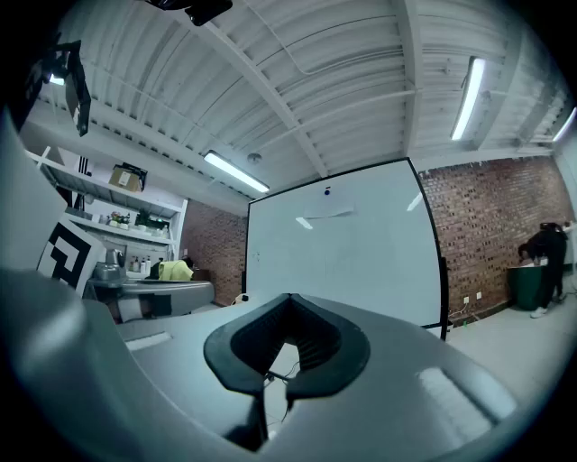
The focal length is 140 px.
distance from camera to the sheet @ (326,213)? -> 76.0 cm
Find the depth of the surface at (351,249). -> 64.9 cm
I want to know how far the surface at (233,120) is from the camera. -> 138.9 cm
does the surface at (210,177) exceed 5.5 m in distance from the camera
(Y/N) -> N
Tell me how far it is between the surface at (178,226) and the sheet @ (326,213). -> 179.1 cm
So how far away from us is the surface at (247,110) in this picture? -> 128.0 cm
